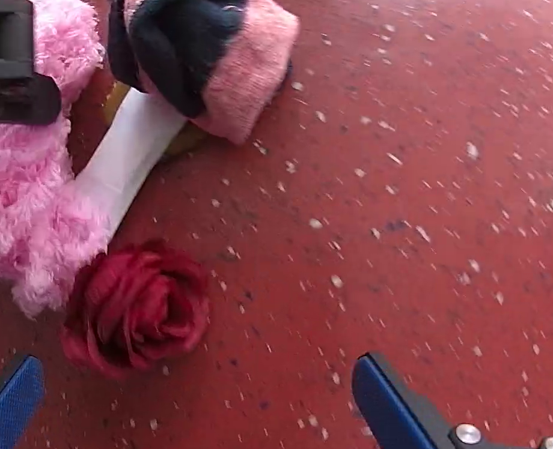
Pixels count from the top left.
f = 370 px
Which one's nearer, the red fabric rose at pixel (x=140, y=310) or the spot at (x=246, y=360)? The red fabric rose at pixel (x=140, y=310) is closer.
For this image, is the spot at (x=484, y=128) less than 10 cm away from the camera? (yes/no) No
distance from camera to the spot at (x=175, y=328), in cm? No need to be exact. Roughly 12 cm from the viewpoint.
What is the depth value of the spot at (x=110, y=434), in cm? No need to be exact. 14 cm, roughly.
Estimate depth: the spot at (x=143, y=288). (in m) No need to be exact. Estimated at 0.11 m.
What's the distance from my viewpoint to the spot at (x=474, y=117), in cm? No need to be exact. 15 cm or so.
